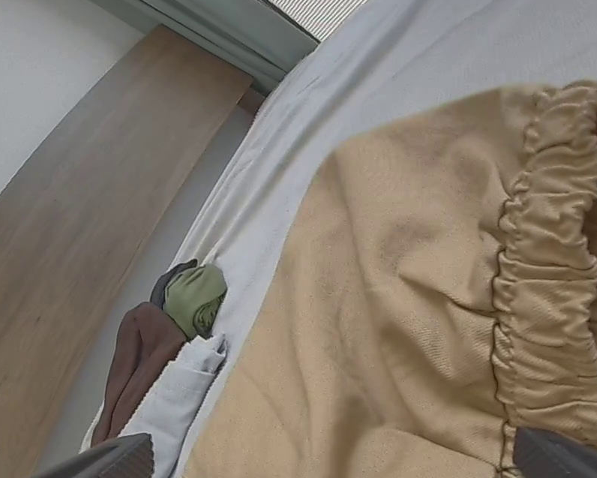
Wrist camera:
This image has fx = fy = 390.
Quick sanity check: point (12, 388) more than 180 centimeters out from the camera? No.
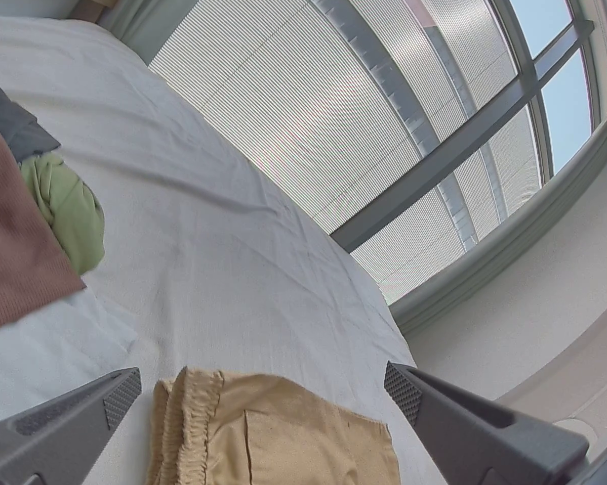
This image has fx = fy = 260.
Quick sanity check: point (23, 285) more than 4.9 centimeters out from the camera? Yes.
